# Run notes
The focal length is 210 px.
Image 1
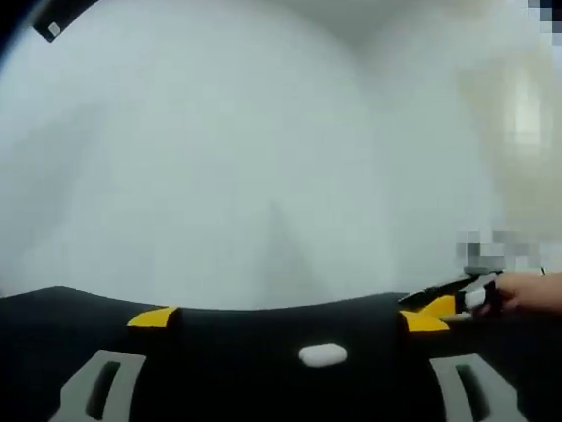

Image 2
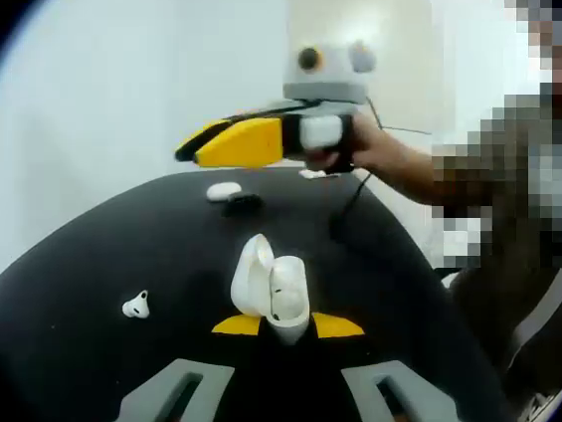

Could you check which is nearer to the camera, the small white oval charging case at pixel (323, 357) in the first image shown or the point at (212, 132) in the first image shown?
The small white oval charging case at pixel (323, 357) in the first image shown
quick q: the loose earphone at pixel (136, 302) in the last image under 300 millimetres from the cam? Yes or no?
Yes
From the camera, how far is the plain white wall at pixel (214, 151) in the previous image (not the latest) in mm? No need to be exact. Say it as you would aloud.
Five hundred fifty-six millimetres
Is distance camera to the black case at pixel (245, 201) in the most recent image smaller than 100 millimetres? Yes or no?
No
